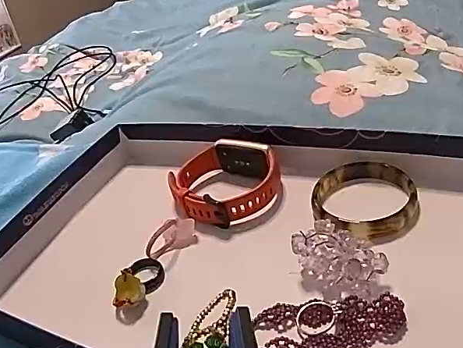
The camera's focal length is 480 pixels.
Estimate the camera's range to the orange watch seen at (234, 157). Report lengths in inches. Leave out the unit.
12.3

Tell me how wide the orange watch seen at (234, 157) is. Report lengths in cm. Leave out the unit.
6.5

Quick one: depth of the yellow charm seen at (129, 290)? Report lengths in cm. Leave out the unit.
24.5

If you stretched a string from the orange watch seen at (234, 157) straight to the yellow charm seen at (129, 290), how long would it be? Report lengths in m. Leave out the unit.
0.118

